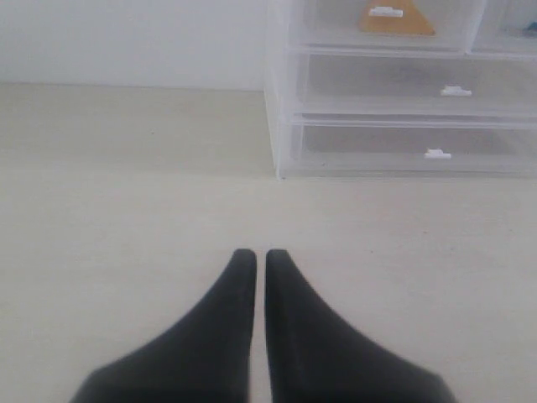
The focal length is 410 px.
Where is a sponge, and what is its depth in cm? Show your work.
Location: (396, 19)
Opposite edges: (362, 18), (425, 18)
Span in the image = 425 - 362 = 63 px
Actual span ≈ 5.8 cm
Depth = focal length × actual span / span in the image = 410 × 5.8 / 63 = 37.7 cm
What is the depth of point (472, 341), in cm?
31.3
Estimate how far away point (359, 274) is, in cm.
36.2
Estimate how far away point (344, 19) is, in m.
0.383
